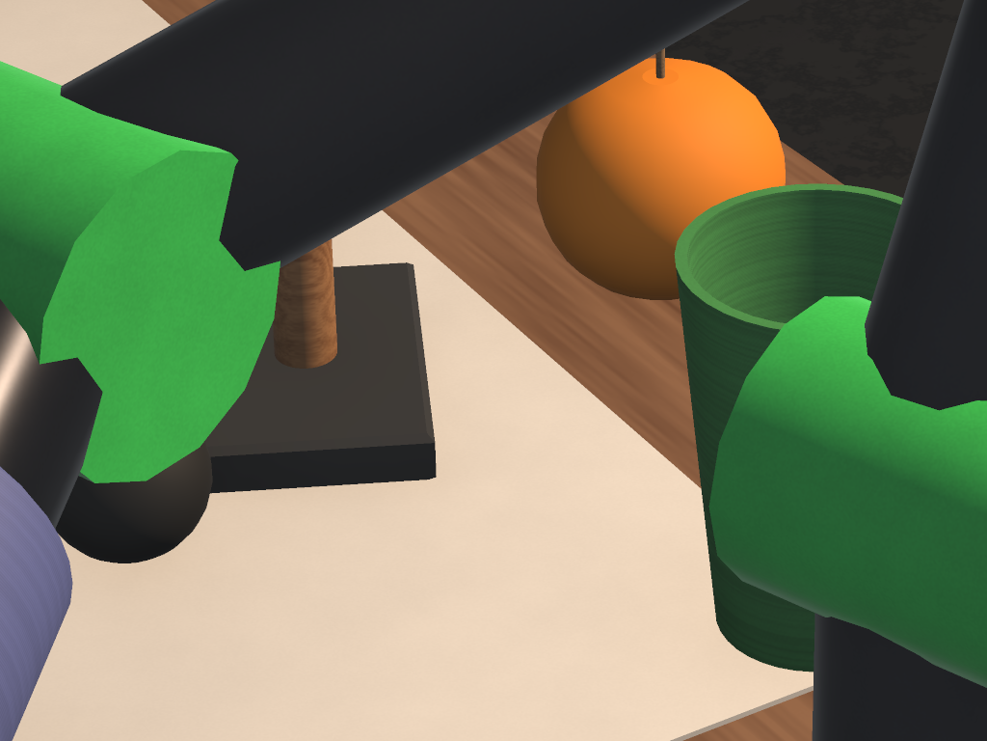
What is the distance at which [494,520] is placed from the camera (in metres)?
1.07

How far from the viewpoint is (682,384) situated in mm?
1123

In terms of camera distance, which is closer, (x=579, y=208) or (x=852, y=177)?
(x=579, y=208)

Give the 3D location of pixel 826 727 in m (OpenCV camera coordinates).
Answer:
(0.071, 0.077, 0.863)

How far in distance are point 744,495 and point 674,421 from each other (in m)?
0.27

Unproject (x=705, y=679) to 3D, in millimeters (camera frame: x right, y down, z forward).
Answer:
(53, 77, 1005)

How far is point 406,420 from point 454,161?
0.32 m

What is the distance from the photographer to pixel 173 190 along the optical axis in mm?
732

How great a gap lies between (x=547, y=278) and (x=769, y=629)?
20.1 cm

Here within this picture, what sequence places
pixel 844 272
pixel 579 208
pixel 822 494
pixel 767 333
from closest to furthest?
pixel 822 494, pixel 767 333, pixel 844 272, pixel 579 208

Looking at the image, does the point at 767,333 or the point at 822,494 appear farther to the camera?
the point at 767,333

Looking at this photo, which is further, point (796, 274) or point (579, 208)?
point (579, 208)

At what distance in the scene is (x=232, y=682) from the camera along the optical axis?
100.8 centimetres

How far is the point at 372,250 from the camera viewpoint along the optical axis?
1.19m

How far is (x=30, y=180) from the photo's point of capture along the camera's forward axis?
2.386 feet

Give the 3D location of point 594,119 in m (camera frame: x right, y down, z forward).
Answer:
(0.028, -0.070, 1.130)

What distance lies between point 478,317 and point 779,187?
17.4 centimetres

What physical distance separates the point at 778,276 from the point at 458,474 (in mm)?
124

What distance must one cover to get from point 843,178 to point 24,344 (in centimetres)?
204.9

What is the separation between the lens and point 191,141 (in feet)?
2.44

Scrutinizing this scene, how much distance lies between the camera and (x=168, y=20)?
131.7 centimetres

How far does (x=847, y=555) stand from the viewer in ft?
2.69

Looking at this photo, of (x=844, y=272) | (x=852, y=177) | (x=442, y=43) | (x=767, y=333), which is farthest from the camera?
(x=852, y=177)
